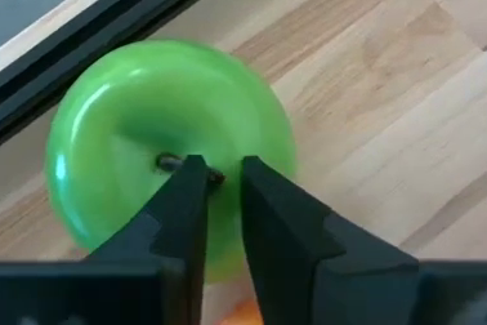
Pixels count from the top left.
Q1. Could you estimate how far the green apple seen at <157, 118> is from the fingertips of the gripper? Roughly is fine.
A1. 1in

